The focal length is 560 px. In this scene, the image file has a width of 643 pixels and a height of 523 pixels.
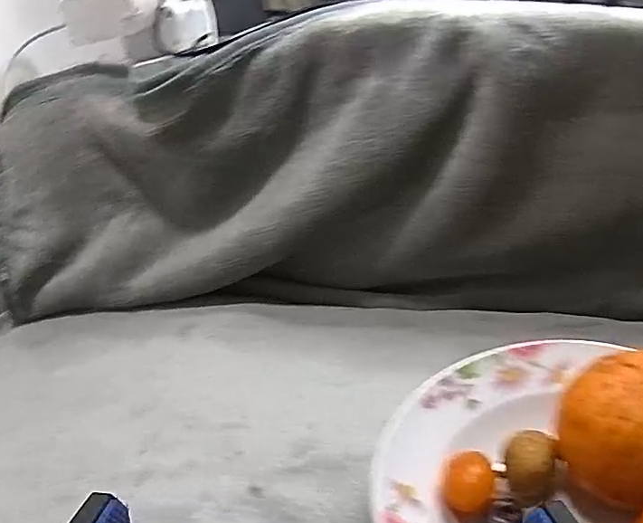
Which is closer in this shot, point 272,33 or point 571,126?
point 571,126

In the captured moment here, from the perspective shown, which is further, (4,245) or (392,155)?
(4,245)

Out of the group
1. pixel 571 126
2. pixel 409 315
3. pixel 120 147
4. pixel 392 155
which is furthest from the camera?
pixel 120 147

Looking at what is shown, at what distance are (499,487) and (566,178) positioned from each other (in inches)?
7.25

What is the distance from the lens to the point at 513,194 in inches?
12.40

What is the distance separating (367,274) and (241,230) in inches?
3.63

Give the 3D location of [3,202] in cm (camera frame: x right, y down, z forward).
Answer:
(-27.5, -6.1, 42.8)

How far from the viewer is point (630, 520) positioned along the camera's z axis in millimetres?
191

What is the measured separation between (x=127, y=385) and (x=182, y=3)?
289 millimetres

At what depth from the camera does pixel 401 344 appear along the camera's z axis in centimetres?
33.7

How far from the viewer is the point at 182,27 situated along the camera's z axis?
39.0 cm

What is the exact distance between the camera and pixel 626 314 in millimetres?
329

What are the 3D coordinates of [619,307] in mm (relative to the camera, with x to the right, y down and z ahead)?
(196, 24, 329)

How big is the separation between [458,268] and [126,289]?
0.252 meters

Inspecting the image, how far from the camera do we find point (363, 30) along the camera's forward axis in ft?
1.048

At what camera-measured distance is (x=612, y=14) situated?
10.57 inches

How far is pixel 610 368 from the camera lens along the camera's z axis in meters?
0.201

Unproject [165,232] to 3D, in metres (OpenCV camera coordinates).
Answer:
(-0.119, -0.025, 0.417)

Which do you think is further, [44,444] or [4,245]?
[4,245]

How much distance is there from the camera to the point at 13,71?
0.475 m

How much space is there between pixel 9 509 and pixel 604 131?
1.297ft

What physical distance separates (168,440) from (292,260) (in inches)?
6.16

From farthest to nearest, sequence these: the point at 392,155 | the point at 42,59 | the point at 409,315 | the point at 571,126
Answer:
the point at 42,59
the point at 409,315
the point at 392,155
the point at 571,126
